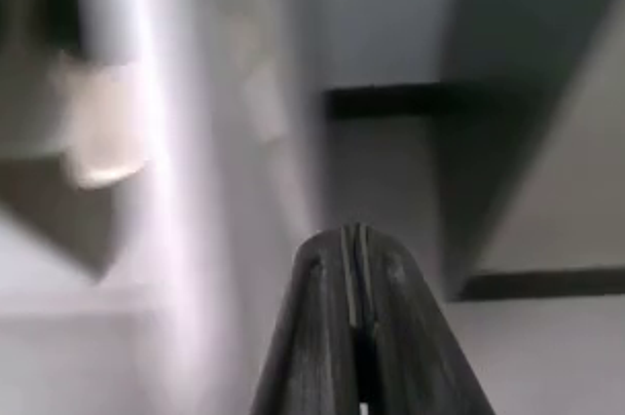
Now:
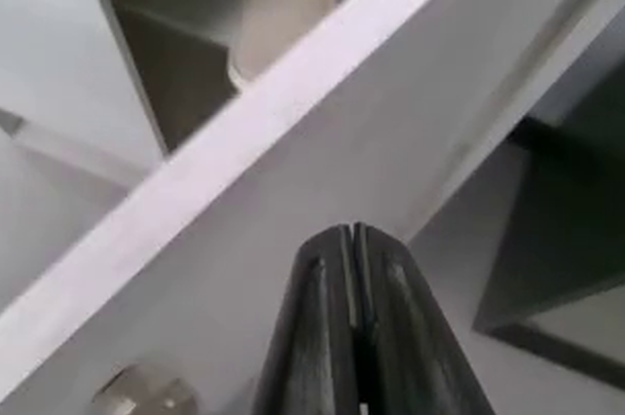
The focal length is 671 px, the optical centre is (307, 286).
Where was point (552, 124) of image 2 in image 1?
[431, 82]
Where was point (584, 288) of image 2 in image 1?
[495, 214]
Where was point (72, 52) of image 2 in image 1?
out of view
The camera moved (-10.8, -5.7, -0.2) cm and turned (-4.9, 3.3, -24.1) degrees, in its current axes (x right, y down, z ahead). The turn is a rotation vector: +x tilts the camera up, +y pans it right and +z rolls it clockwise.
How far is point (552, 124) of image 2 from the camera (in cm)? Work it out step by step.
In image 1: (431, 82)
Lens distortion: small
With the camera's turn undone = (431, 82) rotated by (4.9, -3.3, 24.1) degrees = (480, 84)
Parallax in x = 480 - 552 = -72 px
Pixels from centre = 480 - 307 = 173 px
Depth = (focal length · move right - pixels from centre · move ahead) / parallax = (671 · (-10.8) - 173 · (-0.2)) / (-72) = (-7246.8 - (-34.6)) / (-72) = -7212.2 / (-72) = 100.2 cm
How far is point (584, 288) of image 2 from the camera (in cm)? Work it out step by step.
In image 1: (495, 214)
Lens distortion: small
With the camera's turn undone = (495, 214) rotated by (4.9, -3.3, 24.1) degrees = (481, 234)
Parallax in x = 481 - 584 = -103 px
Pixels from centre = 481 - 307 = 174 px
Depth = (focal length · move right - pixels from centre · move ahead) / parallax = (671 · (-10.8) - 174 · (-0.2)) / (-103) = (-7246.8 - (-34.8)) / (-103) = -7212 / (-103) = 70.0 cm
